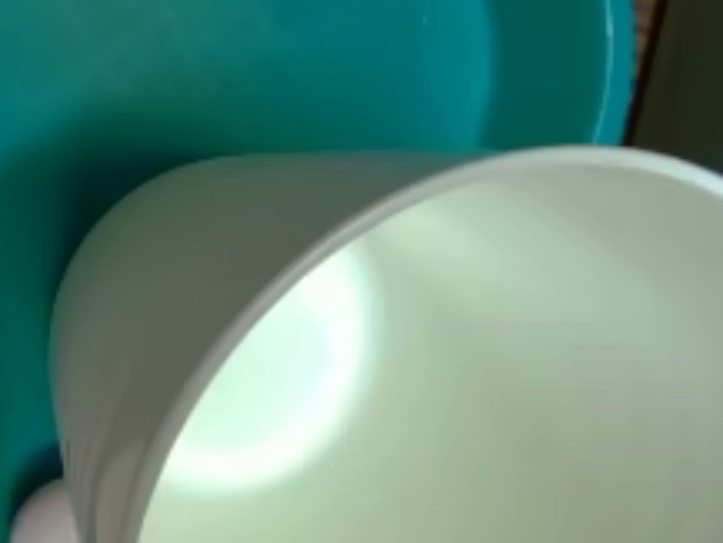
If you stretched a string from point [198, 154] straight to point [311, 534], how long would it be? The distance is about 61mm.
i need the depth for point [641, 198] Roughly 112mm.
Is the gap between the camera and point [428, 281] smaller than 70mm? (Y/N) N
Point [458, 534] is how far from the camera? 155mm from the camera.
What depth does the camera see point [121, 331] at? 114mm.
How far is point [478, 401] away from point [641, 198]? Around 55mm.
